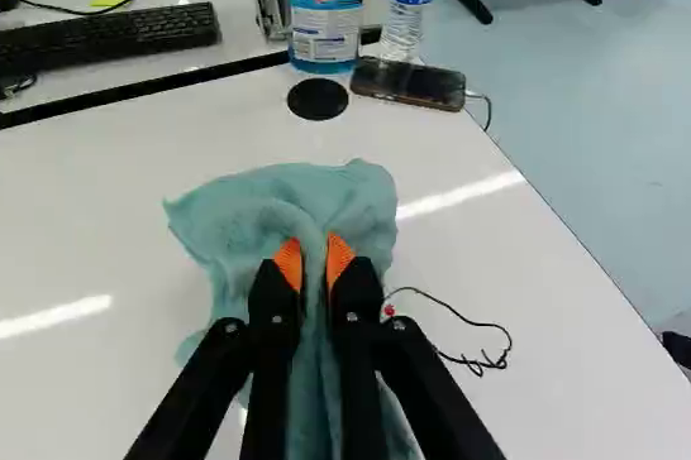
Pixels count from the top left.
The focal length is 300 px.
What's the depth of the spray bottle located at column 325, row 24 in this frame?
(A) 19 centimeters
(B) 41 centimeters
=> B
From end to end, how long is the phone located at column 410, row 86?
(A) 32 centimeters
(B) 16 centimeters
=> B
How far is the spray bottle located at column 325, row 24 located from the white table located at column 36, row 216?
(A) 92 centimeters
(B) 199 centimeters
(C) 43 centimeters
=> C
